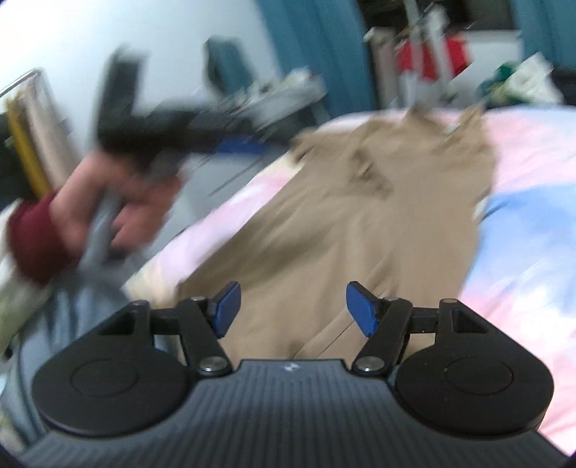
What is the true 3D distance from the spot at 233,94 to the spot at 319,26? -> roughly 0.83 m
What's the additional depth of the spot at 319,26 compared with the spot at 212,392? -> The spot at 319,26 is 1.52 m farther back.
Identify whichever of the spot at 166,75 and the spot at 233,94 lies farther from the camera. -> I'd go with the spot at 233,94.
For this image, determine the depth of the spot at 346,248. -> Estimated at 0.31 m.
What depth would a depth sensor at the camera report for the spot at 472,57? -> Its depth is about 1.12 m.
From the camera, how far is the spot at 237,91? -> Looks like 1.71 m.
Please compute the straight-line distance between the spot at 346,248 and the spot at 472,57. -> Just about 1.68 m.
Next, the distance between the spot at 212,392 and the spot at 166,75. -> roughly 1.77 m
